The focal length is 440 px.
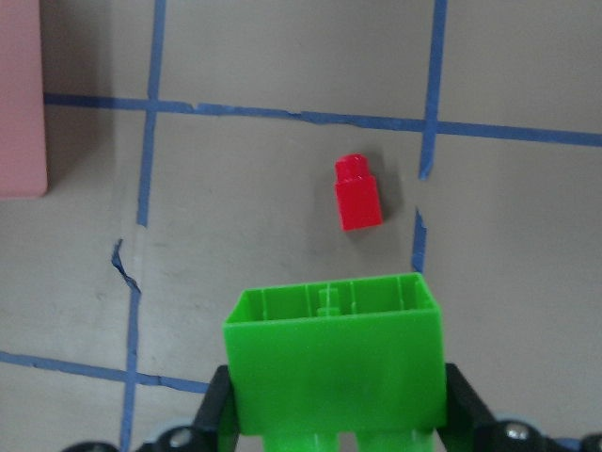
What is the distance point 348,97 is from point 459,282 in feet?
0.571

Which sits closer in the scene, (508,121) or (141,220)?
(508,121)

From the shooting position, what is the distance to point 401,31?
0.351 metres

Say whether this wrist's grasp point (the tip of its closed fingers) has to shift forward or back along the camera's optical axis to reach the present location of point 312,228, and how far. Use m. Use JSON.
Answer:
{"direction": "forward", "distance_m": 0.204}

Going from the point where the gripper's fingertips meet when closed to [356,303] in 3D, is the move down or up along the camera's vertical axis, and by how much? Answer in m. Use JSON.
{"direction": "up", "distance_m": 0.031}

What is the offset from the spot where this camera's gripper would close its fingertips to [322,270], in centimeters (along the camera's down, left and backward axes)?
(-2.0, -0.4, -20.4)

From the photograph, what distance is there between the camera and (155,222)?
15.04 inches

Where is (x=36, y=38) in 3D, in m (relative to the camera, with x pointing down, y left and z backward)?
(-0.160, 0.227, -0.370)

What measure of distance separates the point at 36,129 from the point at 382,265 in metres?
0.316

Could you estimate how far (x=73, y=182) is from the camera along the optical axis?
391mm

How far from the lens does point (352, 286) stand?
0.152m

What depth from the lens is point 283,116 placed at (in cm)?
36.4

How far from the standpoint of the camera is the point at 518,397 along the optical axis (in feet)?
1.139

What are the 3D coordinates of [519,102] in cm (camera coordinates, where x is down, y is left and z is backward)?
(-9.7, -16.9, -34.1)

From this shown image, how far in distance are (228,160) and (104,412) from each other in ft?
0.828

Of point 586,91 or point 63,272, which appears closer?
point 586,91

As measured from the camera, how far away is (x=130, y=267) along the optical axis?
386 mm

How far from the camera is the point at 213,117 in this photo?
14.67 inches

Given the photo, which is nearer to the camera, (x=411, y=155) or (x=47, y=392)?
(x=411, y=155)

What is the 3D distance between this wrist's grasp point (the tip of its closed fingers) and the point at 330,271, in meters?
0.205

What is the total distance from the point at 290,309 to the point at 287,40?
0.916 feet

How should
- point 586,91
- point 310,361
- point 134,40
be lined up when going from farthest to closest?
point 134,40 > point 586,91 > point 310,361

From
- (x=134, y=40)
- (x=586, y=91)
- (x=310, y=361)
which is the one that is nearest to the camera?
(x=310, y=361)

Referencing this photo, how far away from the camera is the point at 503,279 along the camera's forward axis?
34.6 centimetres

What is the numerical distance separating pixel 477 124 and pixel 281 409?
0.292m

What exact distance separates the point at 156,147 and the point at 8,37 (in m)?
0.136

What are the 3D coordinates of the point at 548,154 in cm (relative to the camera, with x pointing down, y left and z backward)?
(-5.5, -19.1, -34.0)
